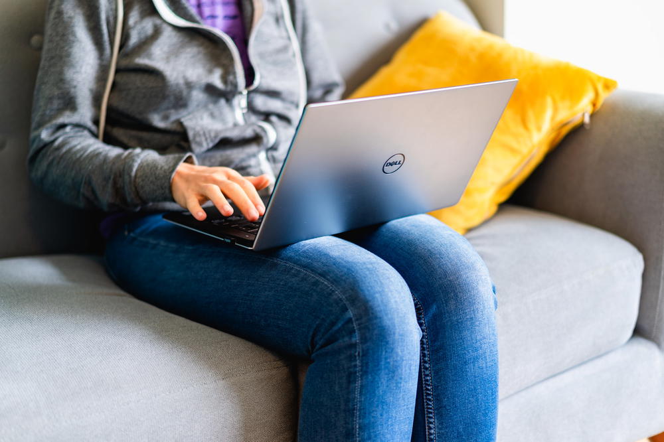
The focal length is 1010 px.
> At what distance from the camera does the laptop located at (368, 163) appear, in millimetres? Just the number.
1195
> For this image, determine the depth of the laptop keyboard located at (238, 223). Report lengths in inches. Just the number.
51.5
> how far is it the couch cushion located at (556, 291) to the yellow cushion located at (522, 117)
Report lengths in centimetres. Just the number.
33.5
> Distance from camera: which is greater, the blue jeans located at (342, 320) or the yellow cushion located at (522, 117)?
yellow cushion
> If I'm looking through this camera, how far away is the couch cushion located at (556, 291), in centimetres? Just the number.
150.6
